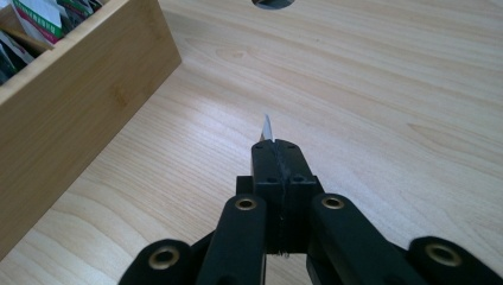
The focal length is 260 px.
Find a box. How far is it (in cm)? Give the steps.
Location: (74, 96)
Opposite edges: (18, 75), (99, 148)
Span in pixels = √((99 − 18)² + (148 − 75)²) = 109 px
Real span ≈ 7.1 cm
Depth = focal length × real span / span in pixels = 260 × 7.1 / 109 = 16.9 cm
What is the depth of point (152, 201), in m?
0.179
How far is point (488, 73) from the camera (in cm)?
21.1
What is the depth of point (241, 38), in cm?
25.6
